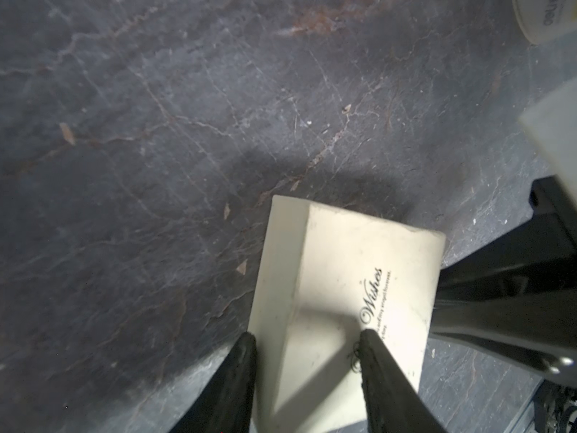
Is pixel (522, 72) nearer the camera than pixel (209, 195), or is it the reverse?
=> pixel (209, 195)
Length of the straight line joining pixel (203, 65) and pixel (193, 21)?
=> 0.6 in
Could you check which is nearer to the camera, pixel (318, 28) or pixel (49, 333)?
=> pixel (49, 333)
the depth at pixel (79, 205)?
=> 3.3 in
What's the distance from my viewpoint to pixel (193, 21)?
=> 3.6 in
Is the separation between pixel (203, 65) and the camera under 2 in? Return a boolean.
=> false
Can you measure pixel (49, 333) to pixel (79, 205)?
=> 1.6 in
